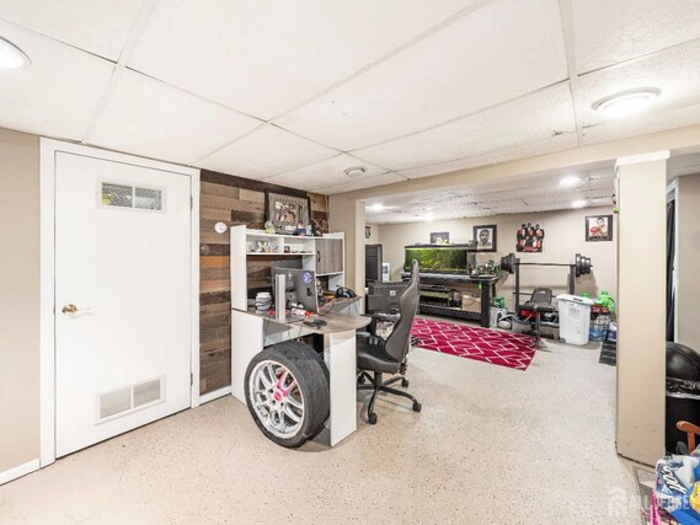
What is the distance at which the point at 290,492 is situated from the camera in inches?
72.9

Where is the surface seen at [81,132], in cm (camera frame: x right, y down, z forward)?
(-179, -87, 199)

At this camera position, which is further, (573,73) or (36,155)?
(36,155)

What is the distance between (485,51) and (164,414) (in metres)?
3.44

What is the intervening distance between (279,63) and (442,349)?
427 cm

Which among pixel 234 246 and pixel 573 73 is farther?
pixel 234 246

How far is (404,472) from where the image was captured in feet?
6.64

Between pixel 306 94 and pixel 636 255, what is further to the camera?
pixel 636 255

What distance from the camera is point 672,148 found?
203 centimetres

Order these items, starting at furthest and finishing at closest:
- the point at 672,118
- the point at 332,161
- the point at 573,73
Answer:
the point at 332,161 → the point at 672,118 → the point at 573,73

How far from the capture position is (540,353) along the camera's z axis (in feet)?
14.5

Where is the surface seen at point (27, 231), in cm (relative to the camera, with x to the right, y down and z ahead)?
(-218, -21, 201)

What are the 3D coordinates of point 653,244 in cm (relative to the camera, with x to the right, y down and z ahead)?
(203, -12, 208)

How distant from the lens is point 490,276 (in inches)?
246

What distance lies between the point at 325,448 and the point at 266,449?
44 centimetres

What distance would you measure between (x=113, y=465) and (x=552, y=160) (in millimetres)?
4010

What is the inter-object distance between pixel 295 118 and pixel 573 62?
137 centimetres

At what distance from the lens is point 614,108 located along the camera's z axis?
170 centimetres

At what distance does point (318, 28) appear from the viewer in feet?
3.56

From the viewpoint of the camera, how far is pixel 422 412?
9.16ft

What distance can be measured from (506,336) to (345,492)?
434cm

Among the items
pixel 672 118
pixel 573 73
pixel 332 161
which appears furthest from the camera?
pixel 332 161

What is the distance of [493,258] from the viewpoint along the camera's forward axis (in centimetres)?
679
